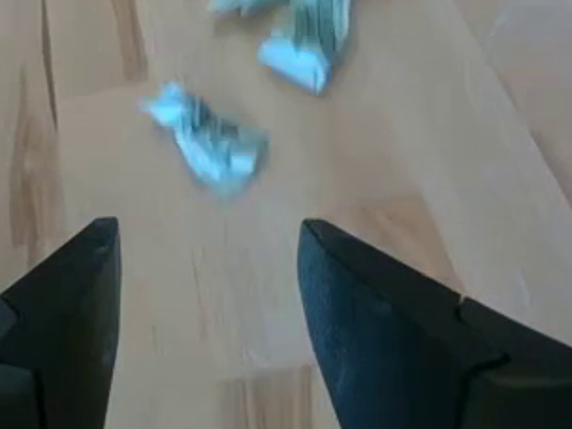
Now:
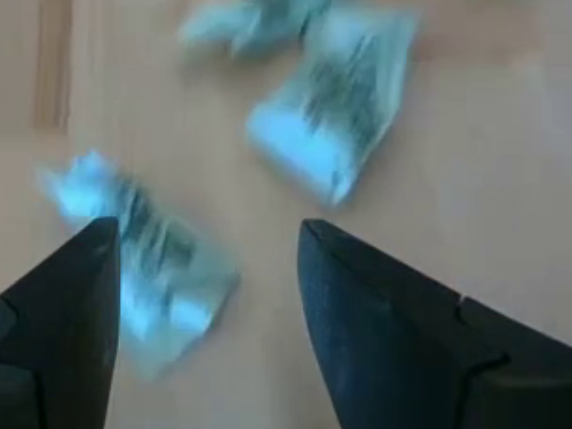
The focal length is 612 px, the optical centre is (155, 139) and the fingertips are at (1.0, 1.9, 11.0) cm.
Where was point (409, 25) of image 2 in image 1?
out of view
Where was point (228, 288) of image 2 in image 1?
[261, 148]
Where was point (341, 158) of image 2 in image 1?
[317, 65]
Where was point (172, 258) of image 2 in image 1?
[227, 133]
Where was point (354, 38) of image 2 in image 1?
out of view
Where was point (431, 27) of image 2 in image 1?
out of view
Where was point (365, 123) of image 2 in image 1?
[329, 41]
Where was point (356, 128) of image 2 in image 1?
[324, 45]
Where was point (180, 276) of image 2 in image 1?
[233, 143]
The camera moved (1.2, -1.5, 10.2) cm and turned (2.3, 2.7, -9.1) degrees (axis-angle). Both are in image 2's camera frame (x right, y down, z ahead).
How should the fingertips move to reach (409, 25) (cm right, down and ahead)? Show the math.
Same point in image 1: out of view, so can't triangulate
Depth ≈ 16.3 cm
Right of the camera = (x - centre x) × depth / focal length = (409 - 155) × 16.3 / 612 = 6.8 cm
Down from the camera = (y - centre y) × depth / focal length = (25 - 139) × 16.3 / 612 = -3.0 cm
From the fingertips = (right, down, depth) - fingertips = (6.8, -3.0, 16.3) - (1.0, 1.9, 11.0) = (5.8, -4.9, 5.3) cm
Between the fingers? no
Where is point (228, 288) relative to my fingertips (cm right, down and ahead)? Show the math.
Same point in image 1: (261, 148)
Lens distortion: small
Corrected for the turn = (261, 148) rotated by (-2.3, -2.7, 9.1) degrees = (227, 187)
Parallax in y = 187 - 288 = -101 px
Pixels from centre = 187 - 139 = 48 px
Depth = (focal length × move down - pixels from centre × move ahead) / parallax = (612 × (-1.5) - 48 × 10.2) / (-101) = (-918 - 489.6) / (-101) = -1407.6 / (-101) = 13.9 cm
Right of the camera = (x - centre x) × depth / focal length = (228 - 155) × 13.9 / 612 = 1.7 cm
Down from the camera = (y - centre y) × depth / focal length = (288 - 139) × 13.9 / 612 = 3.4 cm
From the fingertips = (right, down, depth) - fingertips = (1.7, 3.4, 13.9) - (1.0, 1.9, 11.0) = (0.7, 1.5, 2.9) cm
Between the fingers? no
